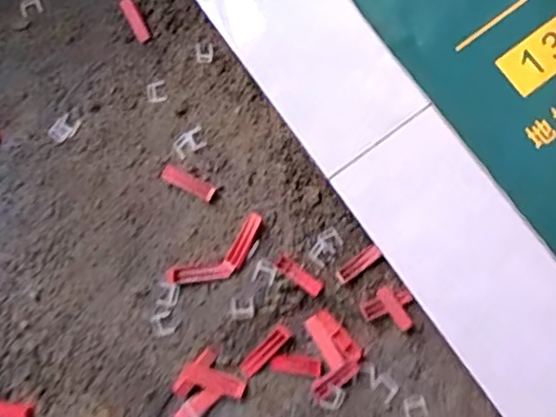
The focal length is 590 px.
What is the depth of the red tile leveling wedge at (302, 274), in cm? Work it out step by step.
Edge pixels: (278, 258), (321, 293)
Physical size ≈ 8.1 cm
Size in the image = √((321 − 278)² + (293 − 258)²) = 55 px
Distance = focal length × physical size ÷ size in the image = 590 × 8.1 ÷ 55 = 86.9 cm
